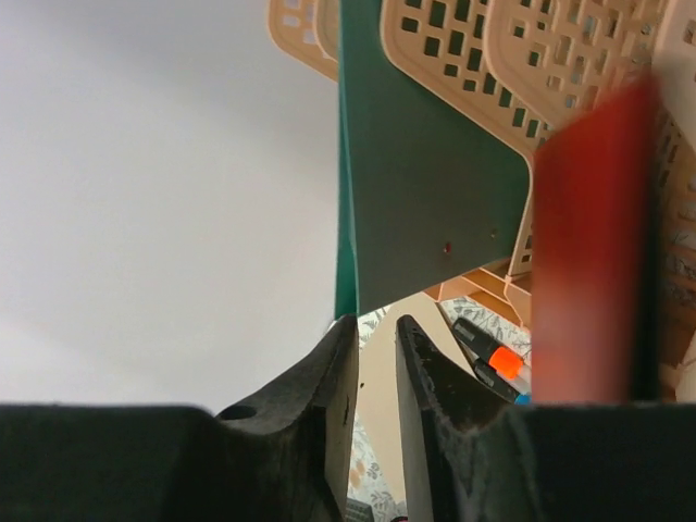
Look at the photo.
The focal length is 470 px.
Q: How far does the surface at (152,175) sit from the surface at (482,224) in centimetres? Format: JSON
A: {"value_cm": 32.9}
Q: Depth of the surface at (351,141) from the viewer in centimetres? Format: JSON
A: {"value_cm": 26.3}
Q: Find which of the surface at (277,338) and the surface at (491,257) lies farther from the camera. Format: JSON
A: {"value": "surface at (277,338)"}
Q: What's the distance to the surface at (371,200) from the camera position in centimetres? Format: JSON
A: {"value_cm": 27.8}
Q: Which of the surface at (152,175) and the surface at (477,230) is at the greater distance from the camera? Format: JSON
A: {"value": "surface at (152,175)"}
